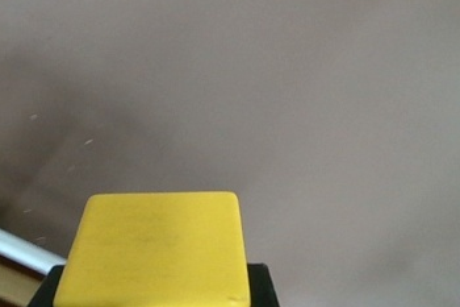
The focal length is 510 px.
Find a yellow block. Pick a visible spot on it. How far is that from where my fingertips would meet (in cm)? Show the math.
Where the fingertips would meet: pixel (158, 289), depth ~ 16.4 cm
Yellow block: pixel (153, 299), depth ~ 13.2 cm
Forward = object depth - fingertip depth = 13.2 - 16.4 = -3.2 cm
Right of the fingertips ~ 0.1 cm
Down from the fingertips ~ -0.9 cm
Distance = sqrt(forward**2 + right**2 + down**2) = sqrt((-3.2)**2 + 0.1**2 + (-0.9)**2) = 3.3 cm
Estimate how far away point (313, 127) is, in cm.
51.4
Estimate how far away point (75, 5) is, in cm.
43.4
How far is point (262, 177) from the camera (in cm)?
52.9
